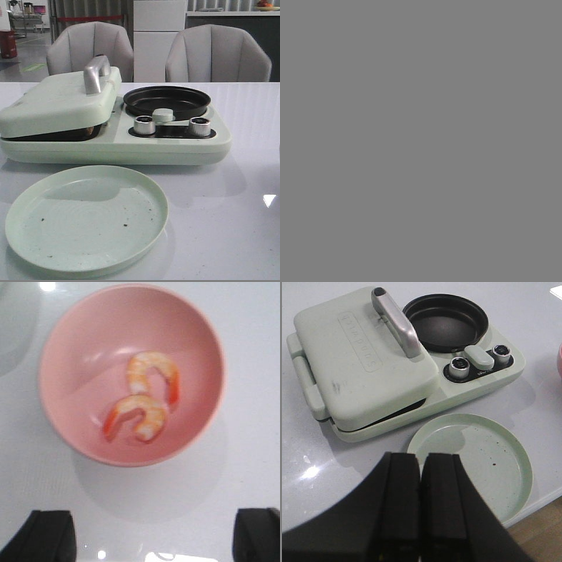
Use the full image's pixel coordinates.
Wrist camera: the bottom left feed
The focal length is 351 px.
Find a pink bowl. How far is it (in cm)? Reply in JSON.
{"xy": [70, 377], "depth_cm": 28.1}
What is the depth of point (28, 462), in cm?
30.1
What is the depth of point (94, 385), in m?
0.302
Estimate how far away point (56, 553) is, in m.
0.101
